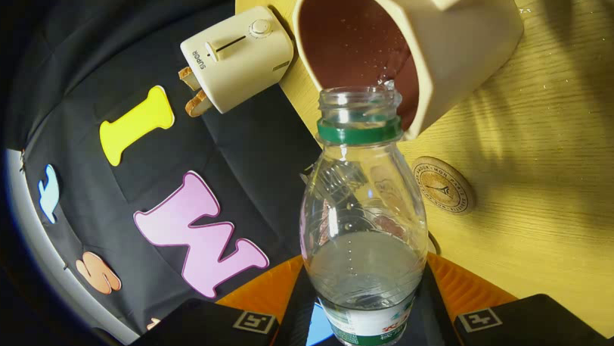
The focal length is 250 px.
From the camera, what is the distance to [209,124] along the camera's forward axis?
0.676m

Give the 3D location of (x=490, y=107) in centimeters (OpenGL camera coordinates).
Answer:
(13.0, 5.4, -13.7)

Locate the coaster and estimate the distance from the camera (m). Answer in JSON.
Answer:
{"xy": [444, 185], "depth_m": 0.252}

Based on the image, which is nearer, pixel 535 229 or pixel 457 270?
pixel 457 270

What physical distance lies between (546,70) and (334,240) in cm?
15.7

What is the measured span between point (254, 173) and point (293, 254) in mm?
272

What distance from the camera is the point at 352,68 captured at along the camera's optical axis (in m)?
0.127

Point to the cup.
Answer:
[401,39]

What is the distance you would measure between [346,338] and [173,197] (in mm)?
681

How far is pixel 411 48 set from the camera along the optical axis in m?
0.060

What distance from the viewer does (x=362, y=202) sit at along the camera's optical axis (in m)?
0.086

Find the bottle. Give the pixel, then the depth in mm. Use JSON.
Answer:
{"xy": [364, 229], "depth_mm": 88}

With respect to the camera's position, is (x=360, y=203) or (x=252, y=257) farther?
(x=252, y=257)

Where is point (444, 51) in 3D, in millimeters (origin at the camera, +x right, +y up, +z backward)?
(43, 46, -63)

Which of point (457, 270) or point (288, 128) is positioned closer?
point (457, 270)

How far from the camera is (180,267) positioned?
0.650 metres

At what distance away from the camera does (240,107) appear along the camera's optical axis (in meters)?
0.681

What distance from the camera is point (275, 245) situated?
0.664m

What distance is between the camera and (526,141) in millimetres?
123

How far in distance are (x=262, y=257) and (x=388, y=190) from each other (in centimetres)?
65.4
